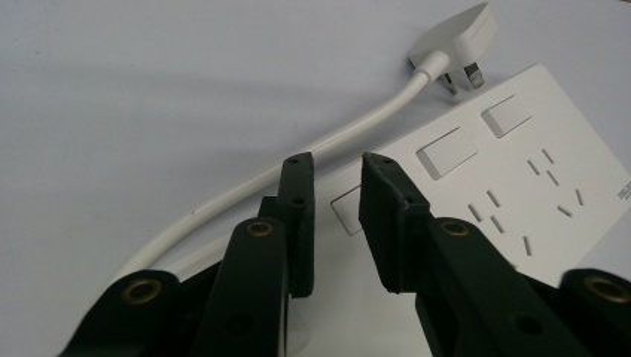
(1) Would the switch be cut away before the middle if you cropped the photo bit by bit from its right side?
Solution: yes
(2) Pushing the power strip leftward: does that bring it nearer the image centre?
Solution: yes
(3) Would the switch be in the half of this photo touching the neighbouring image if the neighbour went on the left?
Solution: no
